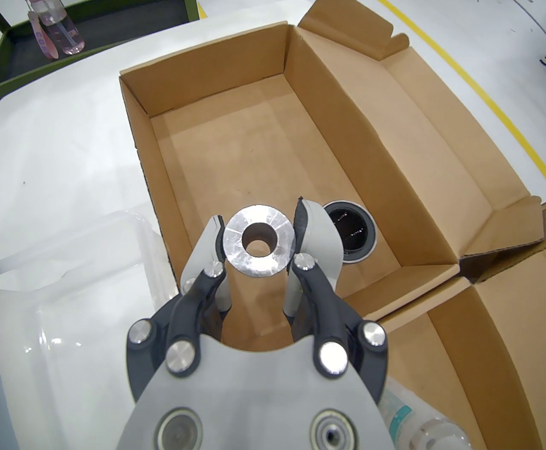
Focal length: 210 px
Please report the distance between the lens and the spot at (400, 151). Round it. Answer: That's 19 cm.
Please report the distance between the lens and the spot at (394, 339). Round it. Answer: That's 20 cm.
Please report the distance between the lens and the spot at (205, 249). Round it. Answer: That's 10 cm.
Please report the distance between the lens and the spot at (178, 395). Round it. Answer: That's 5 cm.
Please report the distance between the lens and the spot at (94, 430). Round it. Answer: That's 18 cm.
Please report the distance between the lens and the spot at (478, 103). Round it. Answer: That's 107 cm.
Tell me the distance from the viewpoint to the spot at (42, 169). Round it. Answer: Somewhere near 26 cm.
